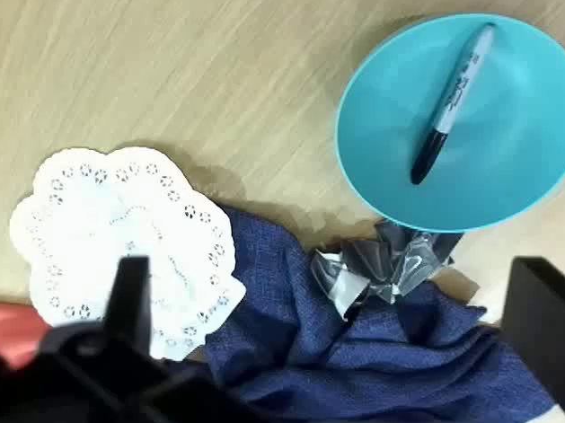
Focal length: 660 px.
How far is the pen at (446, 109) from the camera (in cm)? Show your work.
Real size ≈ 13.1 cm
Opposite edges: (411, 182), (489, 23)
Size in the image = √((489 - 411)² + (182 - 23)²) = 177 px
Depth = focal length × real size / size in the image = 660 × 13.1 / 177 = 48.8 cm
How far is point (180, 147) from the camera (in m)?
0.58
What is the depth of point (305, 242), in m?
0.61
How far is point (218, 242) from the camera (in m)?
0.60
